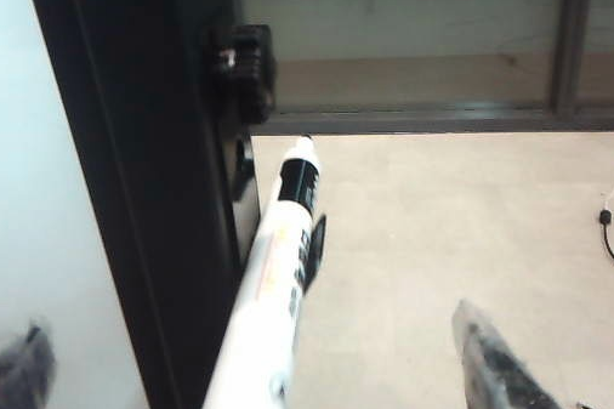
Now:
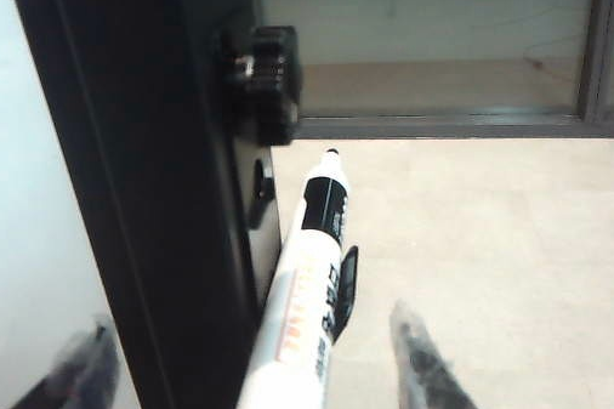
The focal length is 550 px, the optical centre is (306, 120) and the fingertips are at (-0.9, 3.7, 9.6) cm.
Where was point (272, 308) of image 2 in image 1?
[252, 263]
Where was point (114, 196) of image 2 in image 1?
[119, 168]
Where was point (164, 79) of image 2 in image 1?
[162, 68]
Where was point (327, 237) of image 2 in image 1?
[299, 207]
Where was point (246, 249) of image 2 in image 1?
[231, 218]
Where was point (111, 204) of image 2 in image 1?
[116, 176]
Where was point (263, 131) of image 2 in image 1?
[243, 112]
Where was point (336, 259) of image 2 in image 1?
[307, 225]
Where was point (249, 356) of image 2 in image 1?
[234, 305]
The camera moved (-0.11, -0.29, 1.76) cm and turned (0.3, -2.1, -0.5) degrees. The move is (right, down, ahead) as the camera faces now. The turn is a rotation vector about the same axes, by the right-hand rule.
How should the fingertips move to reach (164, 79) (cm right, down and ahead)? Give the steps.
Match in image 1: (162, 68)
Lens distortion: small
With the camera's turn undone = (162, 68) rotated by (-0.3, 2.1, 0.5) degrees = (184, 70)
Shift in x = 184 − 164 = 20 px
Pixels from centre = 184 − 306 = -122 px
Depth = (focal length × move right − pixels from centre × move ahead) / shift = (550 × (-0.11) − (-122) × 1.76) / 20 = (-60.5 − (-214.72)) / 20 = 154.22 / 20 = 7.7 cm
Right of the camera = (x − centre x) × depth / focal length = (164 − 306) × 7.7 / 550 = -2.0 cm
Down from the camera = (y − centre y) × depth / focal length = (79 − 120) × 7.7 / 550 = -0.6 cm
From the fingertips = (right, down, depth) − fingertips = (-2.0, -0.6, 7.7) − (-0.9, 3.7, 9.6) = (-1.1, -4.3, -1.9) cm
Between the fingers? no
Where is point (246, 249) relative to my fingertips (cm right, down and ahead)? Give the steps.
Match in image 1: (231, 218)
Lens distortion: small
With the camera's turn undone = (231, 218) rotated by (-0.3, 2.1, 0.5) degrees = (251, 220)
Shift in y = 220 − 249 = -29 px
Pixels from centre = 220 − 120 = 100 px
Depth = (focal length × move down − pixels from centre × move ahead) / shift = (550 × (-0.29) − 100 × 1.76) / (-29) = (-159.5 − 176) / (-29) = -335.5 / (-29) = 11.6 cm
Right of the camera = (x − centre x) × depth / focal length = (246 − 306) × 11.6 / 550 = -1.3 cm
Down from the camera = (y − centre y) × depth / focal length = (249 − 120) × 11.6 / 550 = 2.7 cm
From the fingertips = (right, down, depth) − fingertips = (-1.3, 2.7, 11.6) − (-0.9, 3.7, 9.6) = (-0.4, -1.0, 2.0) cm
Between the fingers? no
